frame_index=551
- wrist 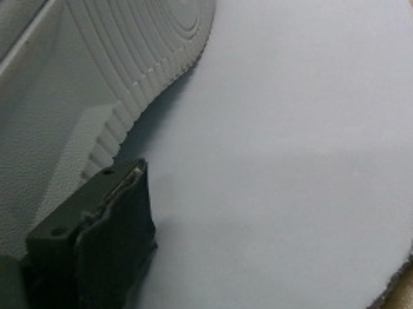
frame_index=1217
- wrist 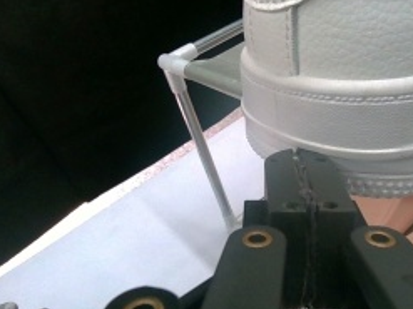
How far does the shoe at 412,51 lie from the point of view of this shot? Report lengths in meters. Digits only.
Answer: 0.077
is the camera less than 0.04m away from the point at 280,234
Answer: No
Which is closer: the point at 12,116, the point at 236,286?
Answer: point at 236,286
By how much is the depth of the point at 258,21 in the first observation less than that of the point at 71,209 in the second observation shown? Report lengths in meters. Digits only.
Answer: 1.098
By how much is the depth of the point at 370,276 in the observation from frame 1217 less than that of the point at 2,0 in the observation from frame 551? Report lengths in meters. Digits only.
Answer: 0.025
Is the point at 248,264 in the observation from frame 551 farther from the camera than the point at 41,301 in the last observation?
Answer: No
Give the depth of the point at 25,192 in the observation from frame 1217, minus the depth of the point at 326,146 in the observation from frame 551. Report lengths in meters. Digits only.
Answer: 1.067
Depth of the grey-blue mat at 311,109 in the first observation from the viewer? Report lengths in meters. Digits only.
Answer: 0.122
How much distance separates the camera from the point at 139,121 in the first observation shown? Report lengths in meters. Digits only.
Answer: 0.151
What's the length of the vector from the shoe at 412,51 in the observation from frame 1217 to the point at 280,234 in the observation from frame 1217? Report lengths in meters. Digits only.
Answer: 0.051
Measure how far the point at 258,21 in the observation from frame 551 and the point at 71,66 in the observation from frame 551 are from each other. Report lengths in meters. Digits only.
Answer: 0.103
